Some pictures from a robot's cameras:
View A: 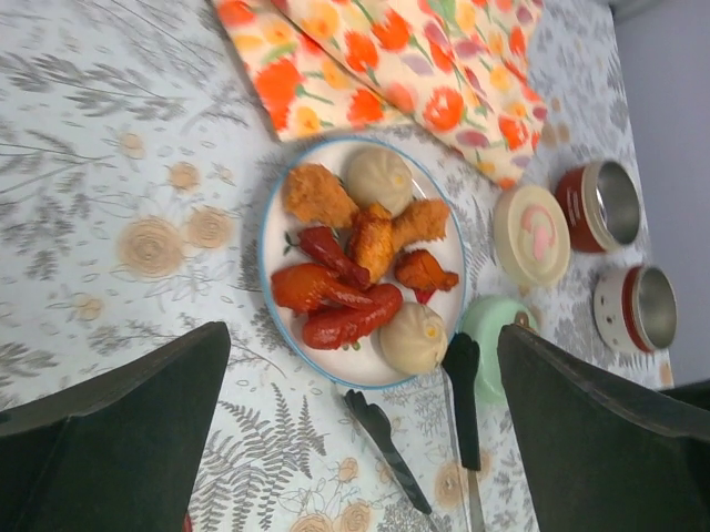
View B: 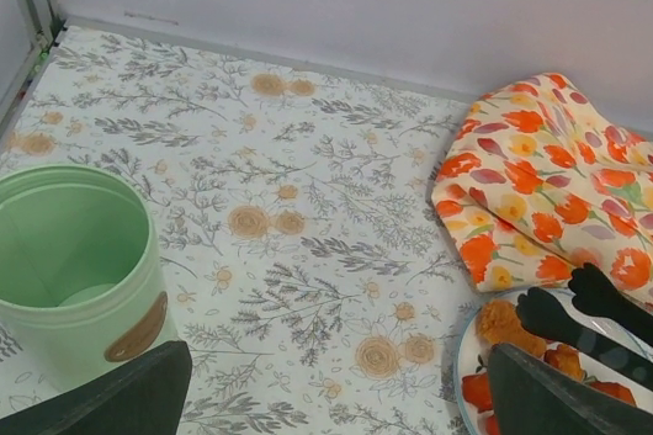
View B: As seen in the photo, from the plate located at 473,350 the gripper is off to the left.
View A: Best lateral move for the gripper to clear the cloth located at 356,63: right.
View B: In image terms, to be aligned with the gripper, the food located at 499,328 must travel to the left.
